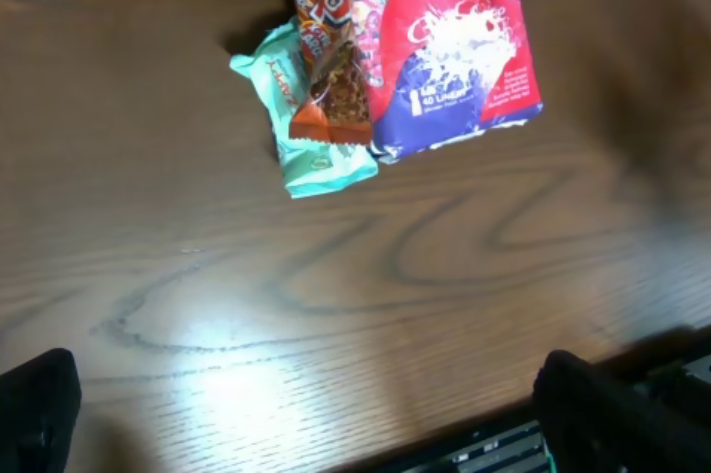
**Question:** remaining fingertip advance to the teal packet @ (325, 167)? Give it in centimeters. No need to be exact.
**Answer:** It's 23 cm.

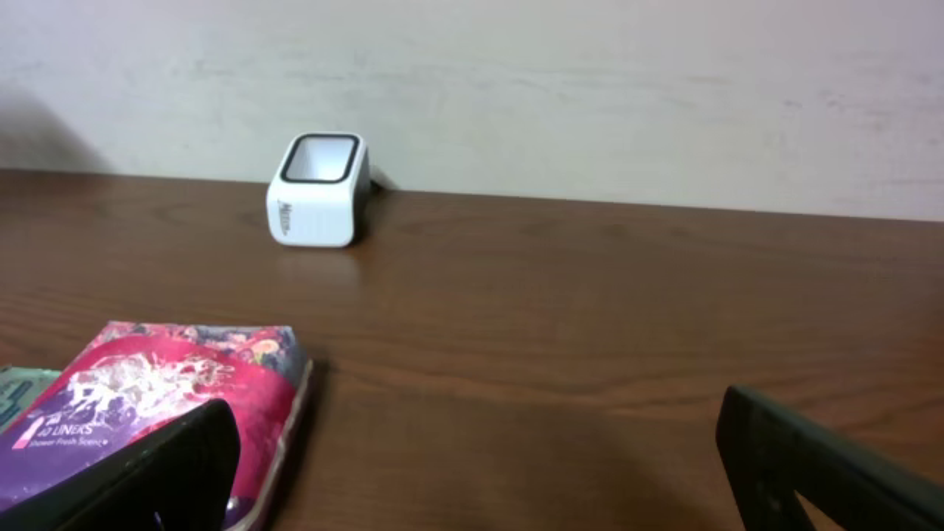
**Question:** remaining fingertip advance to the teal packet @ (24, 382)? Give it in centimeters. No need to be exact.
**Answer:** It's 15 cm.

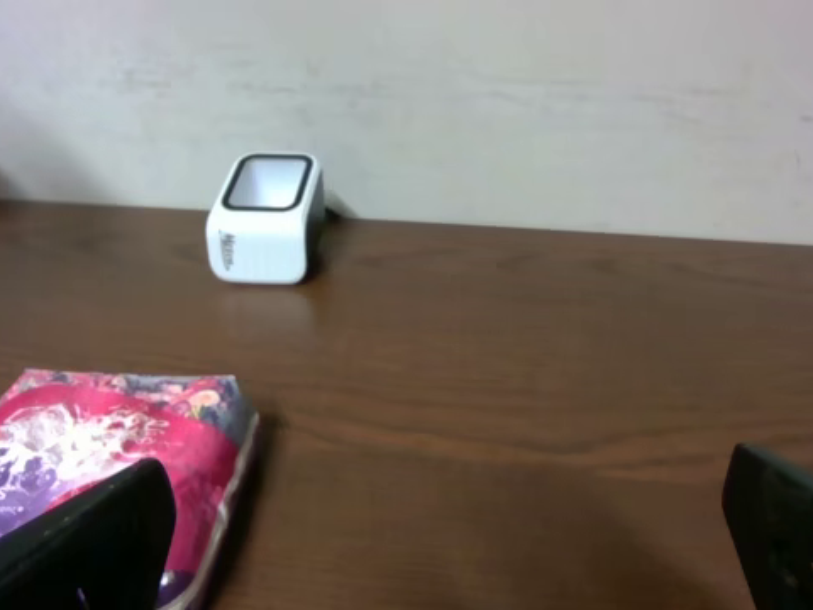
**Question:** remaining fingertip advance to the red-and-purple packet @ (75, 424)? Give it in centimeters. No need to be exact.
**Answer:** It's 14 cm.

